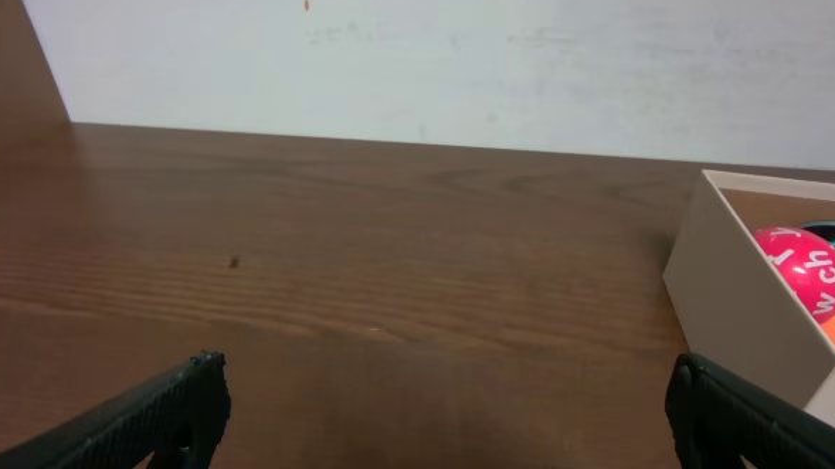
Operator: In the left-right direction, how far is the box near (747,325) from the fingers? Round it.
Robot: right 0.17 meters
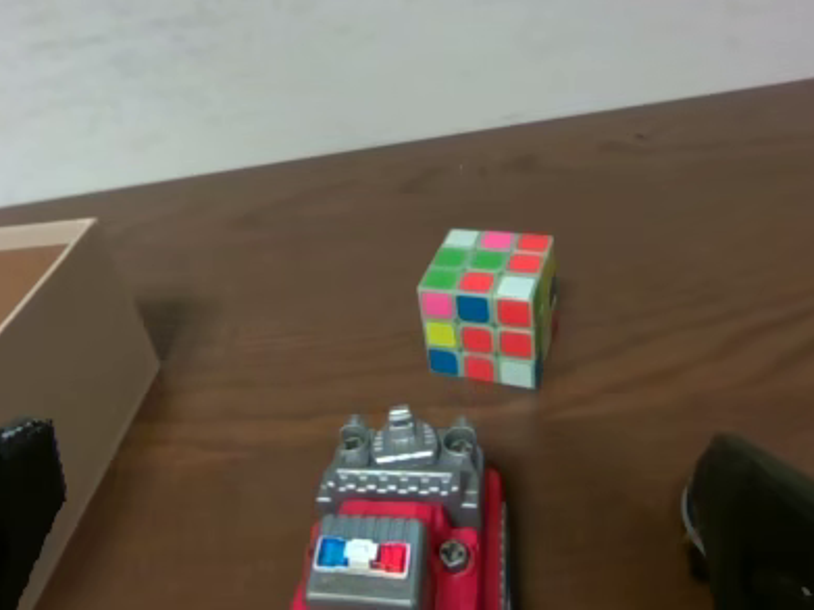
Operator: In the left-right direction, how far is the colour cube near (490,277) from the fingers? Round it.
Robot: right 0.05 meters
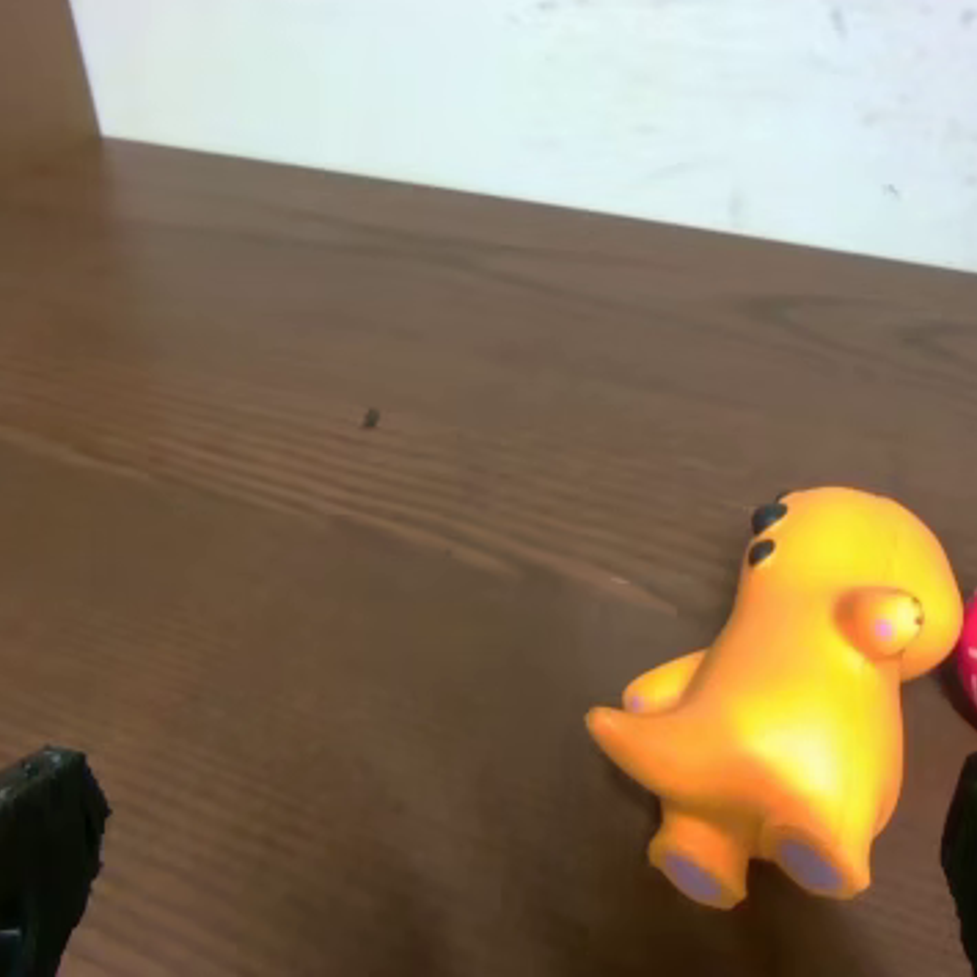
Operator: In the left-right direction, how far is the orange dinosaur from the fingers? Round it.
Robot: right 0.06 meters
